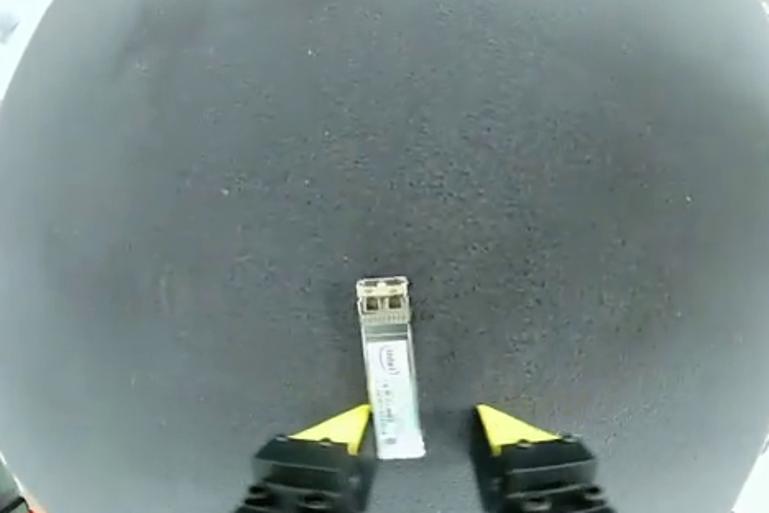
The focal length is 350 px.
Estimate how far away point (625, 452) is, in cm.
9.9
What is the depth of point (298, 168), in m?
0.096
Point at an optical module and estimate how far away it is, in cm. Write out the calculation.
Pixel: (388, 378)
Endpoints: (365, 371), (414, 366)
Size in the image = √((414 - 365)² + (371 - 366)²) = 49 px
Physical size ≈ 1.3 cm
Distance from the camera = focal length × physical size / size in the image = 350 × 1.3 / 49 = 9.3 cm
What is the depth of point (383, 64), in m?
0.096
